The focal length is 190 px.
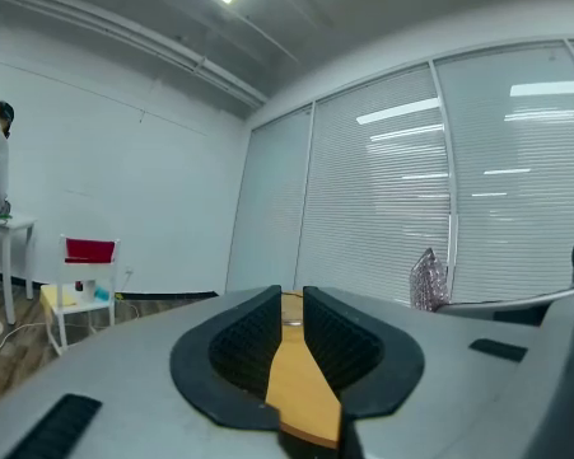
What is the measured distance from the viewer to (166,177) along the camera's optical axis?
6.360ft

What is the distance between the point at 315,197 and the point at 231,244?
1.359 metres

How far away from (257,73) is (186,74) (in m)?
1.069

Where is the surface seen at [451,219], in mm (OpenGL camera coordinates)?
(911, 24, -879)

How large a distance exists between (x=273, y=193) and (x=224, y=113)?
59.64 inches

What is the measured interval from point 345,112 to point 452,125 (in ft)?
2.859

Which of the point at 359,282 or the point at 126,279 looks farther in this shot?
the point at 126,279

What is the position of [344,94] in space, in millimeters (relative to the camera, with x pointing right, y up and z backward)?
(532, 1218, -1440)

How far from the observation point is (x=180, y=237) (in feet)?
6.898

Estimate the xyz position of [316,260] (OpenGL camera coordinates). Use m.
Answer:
(0.226, -0.240, -1.489)

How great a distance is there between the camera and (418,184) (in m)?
1.017

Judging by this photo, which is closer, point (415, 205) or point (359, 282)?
point (415, 205)

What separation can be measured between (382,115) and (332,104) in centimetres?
54.6

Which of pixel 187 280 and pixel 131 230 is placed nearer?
pixel 131 230

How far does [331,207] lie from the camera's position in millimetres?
1444

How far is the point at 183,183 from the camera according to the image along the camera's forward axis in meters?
2.073

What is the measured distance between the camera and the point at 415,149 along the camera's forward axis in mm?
1026

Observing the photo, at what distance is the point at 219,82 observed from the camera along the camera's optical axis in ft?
6.062

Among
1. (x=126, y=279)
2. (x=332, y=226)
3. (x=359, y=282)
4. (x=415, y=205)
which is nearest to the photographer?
(x=415, y=205)

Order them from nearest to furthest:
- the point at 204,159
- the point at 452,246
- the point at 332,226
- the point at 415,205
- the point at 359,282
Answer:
1. the point at 452,246
2. the point at 415,205
3. the point at 359,282
4. the point at 332,226
5. the point at 204,159

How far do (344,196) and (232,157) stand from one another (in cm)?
175.2

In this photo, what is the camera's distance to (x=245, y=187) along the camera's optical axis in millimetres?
2341

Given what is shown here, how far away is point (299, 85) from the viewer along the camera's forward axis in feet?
6.019
